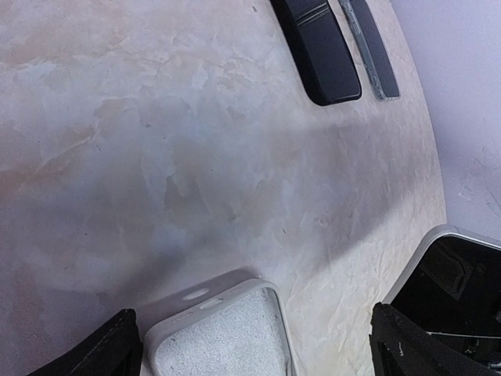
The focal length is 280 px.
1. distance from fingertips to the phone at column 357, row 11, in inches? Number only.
13.0
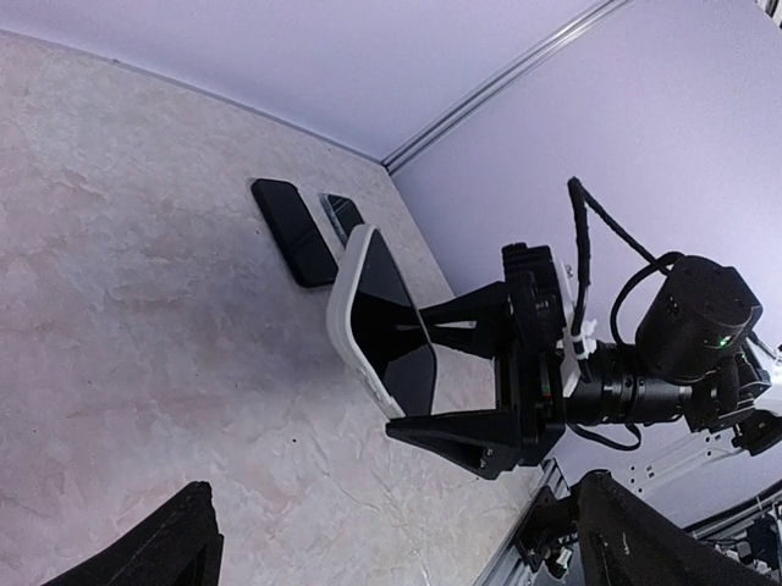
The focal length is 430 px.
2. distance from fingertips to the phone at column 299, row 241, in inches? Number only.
17.0
